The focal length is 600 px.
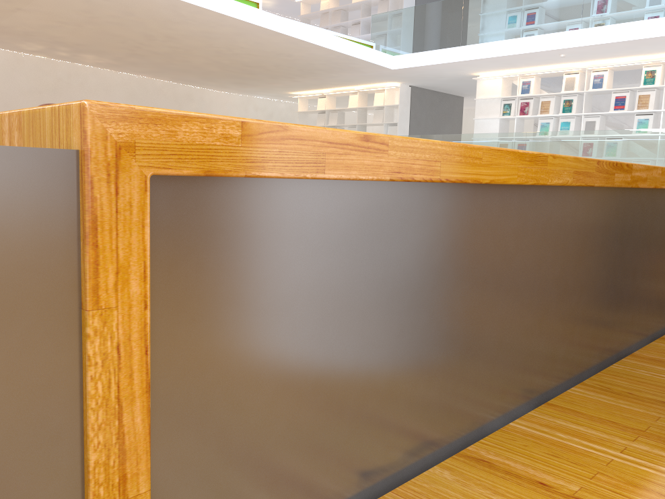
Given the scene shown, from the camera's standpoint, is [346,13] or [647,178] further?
[346,13]

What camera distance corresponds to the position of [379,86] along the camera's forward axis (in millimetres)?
11767

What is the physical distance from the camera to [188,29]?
8561 millimetres

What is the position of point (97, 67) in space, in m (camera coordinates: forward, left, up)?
(11.27, 4.43, 3.43)

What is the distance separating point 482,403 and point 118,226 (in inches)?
24.5

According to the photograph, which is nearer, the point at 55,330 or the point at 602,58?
the point at 55,330

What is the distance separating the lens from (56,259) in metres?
0.41

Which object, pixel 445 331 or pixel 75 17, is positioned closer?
pixel 445 331

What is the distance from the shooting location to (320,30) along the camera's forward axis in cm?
879

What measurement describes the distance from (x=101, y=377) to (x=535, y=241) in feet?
2.31

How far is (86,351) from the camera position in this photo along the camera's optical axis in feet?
1.39

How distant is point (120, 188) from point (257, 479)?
0.30 m

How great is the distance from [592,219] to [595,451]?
443 millimetres

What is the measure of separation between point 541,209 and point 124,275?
0.70m

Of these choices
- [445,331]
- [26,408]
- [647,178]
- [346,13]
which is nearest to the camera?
[26,408]

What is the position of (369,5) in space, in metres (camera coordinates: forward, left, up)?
(11.96, -0.75, 4.89)

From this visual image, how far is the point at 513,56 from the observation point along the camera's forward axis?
853cm

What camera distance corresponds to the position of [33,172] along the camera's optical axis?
0.39 m

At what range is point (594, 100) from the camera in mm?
10937

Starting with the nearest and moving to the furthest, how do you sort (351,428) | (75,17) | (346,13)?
(351,428) < (75,17) < (346,13)

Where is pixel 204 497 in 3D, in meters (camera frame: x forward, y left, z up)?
(0.52, 0.11, -0.22)

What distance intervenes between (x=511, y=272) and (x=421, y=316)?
0.23m

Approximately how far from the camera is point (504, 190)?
0.84m
